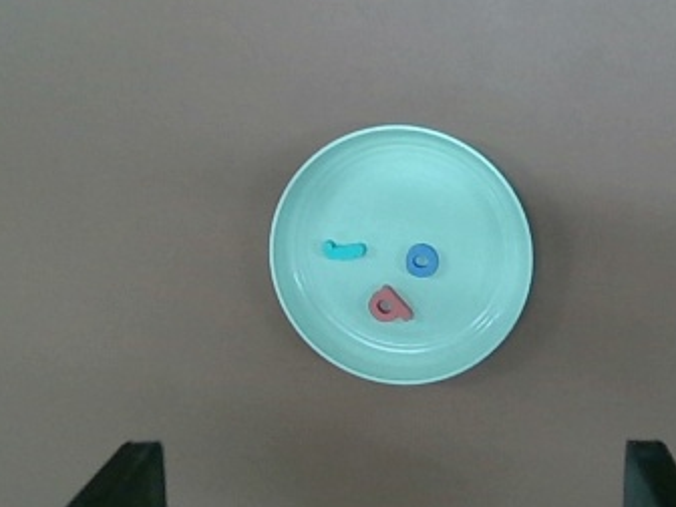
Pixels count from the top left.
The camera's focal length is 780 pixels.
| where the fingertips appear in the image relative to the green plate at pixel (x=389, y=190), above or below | below |
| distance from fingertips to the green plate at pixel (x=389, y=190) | 43.2 cm |
